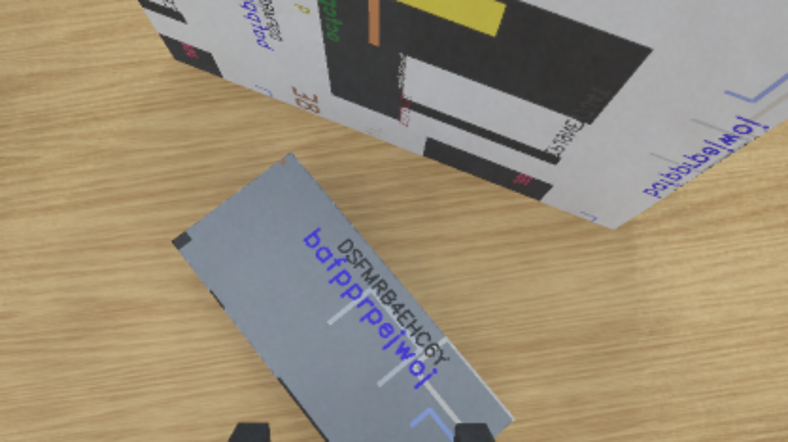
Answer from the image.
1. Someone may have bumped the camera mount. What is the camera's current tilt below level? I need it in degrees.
approximately 74 deg
